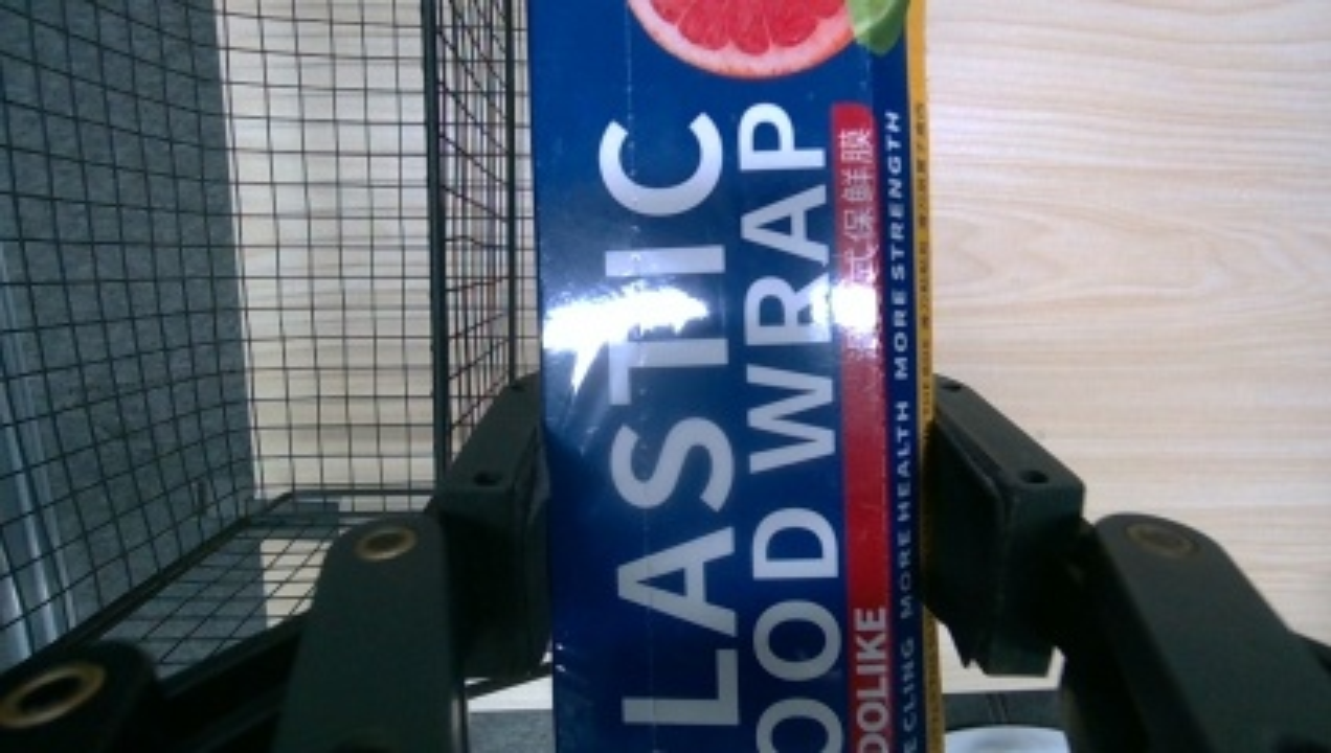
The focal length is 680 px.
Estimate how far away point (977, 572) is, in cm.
7.7
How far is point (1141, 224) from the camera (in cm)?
35.2
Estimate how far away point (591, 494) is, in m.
0.085
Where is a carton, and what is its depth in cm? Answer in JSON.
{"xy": [723, 390], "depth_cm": 8.3}
